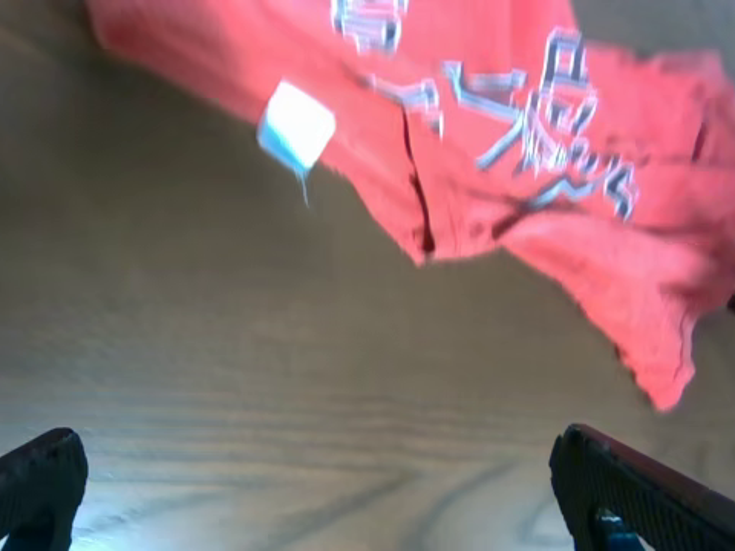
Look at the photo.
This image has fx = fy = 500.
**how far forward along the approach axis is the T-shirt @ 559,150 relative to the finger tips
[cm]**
31.1 centimeters

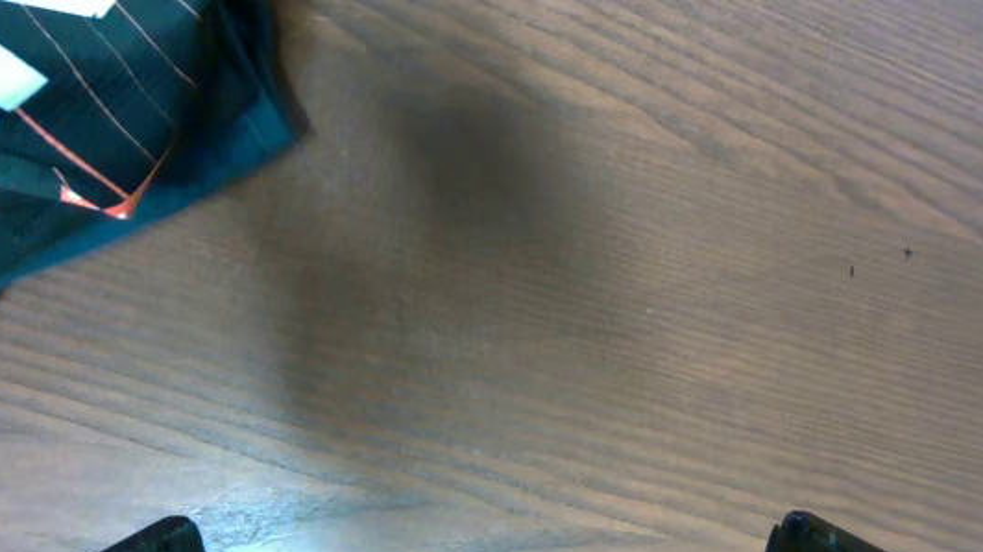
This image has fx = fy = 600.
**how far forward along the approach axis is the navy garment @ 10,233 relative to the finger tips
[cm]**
8.9 centimeters

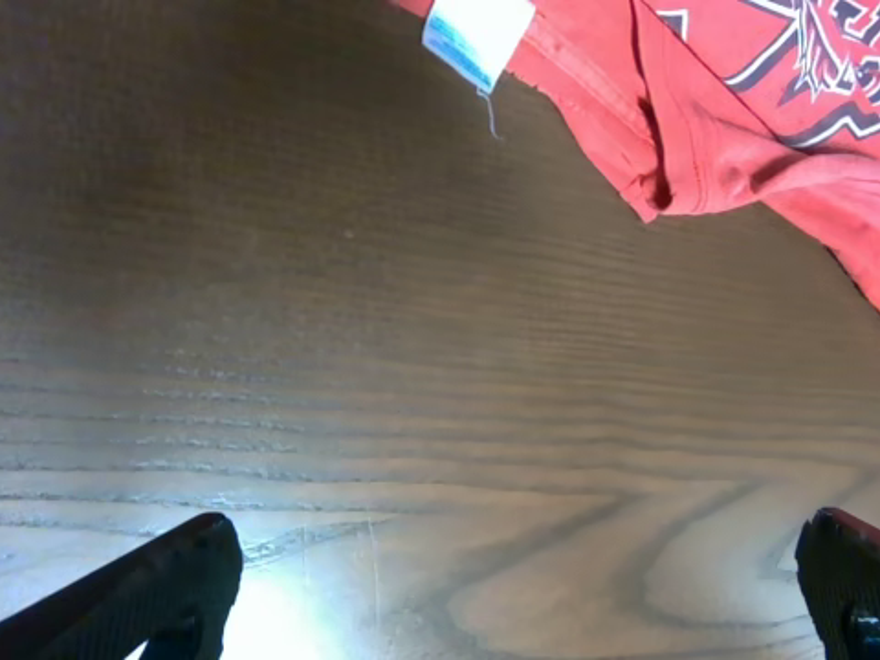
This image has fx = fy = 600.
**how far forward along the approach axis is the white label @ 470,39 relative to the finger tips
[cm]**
17.0 centimeters

